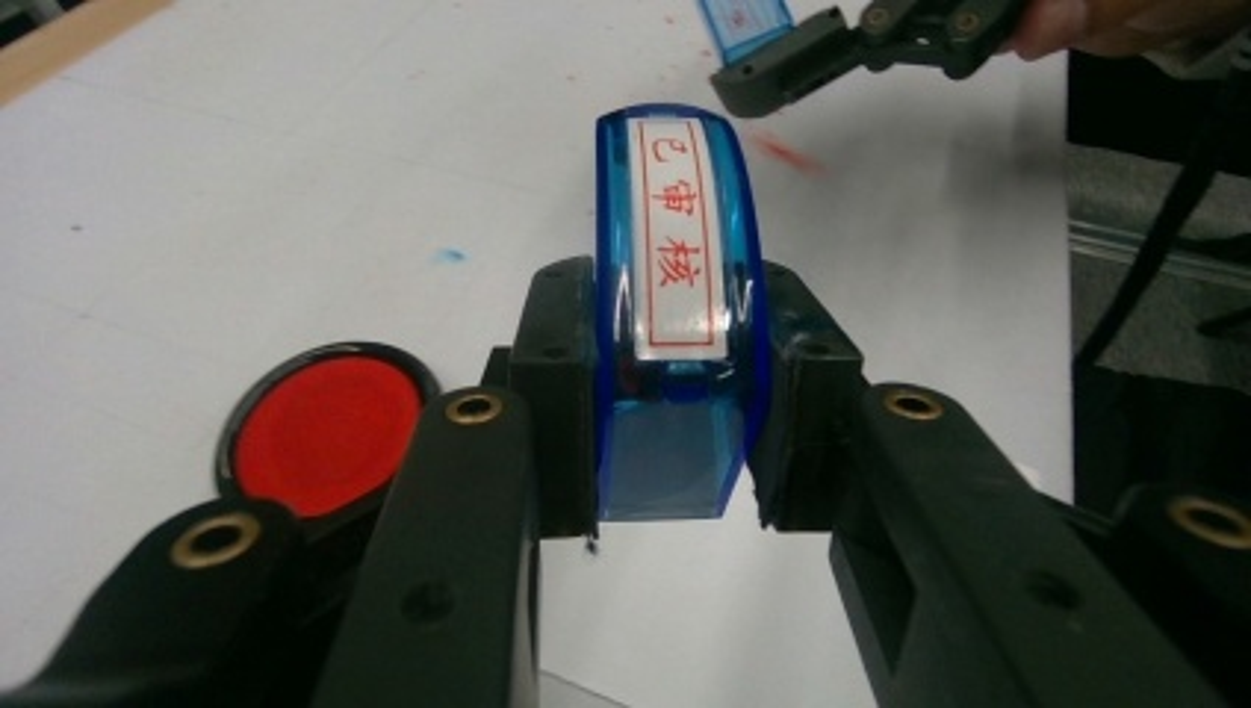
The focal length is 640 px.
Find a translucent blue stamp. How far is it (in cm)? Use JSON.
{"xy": [680, 281], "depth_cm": 9.2}
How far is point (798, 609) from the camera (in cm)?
17.4
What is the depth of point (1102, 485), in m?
0.270
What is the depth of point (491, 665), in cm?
4.6
